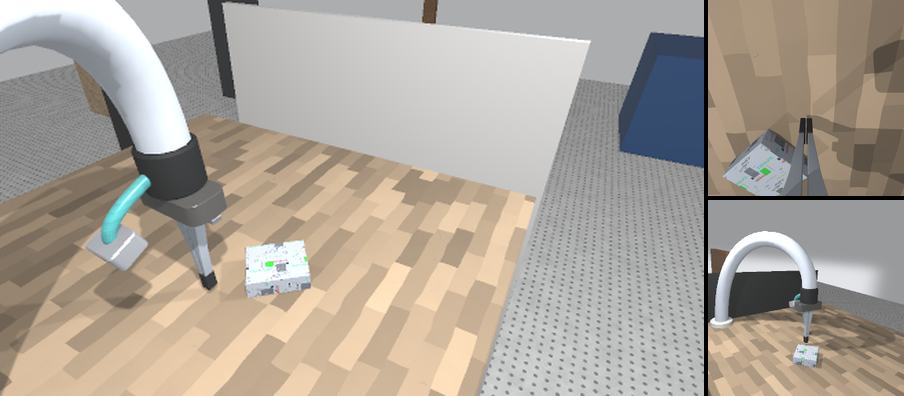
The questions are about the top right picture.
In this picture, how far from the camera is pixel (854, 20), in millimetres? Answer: 104 millimetres
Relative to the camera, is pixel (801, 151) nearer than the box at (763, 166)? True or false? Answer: true
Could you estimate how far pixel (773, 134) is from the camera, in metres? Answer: 0.153 metres
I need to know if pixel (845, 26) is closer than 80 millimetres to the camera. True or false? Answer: false
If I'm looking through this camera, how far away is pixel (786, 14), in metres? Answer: 0.104 metres
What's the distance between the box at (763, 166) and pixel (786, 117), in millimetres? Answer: 63 millimetres
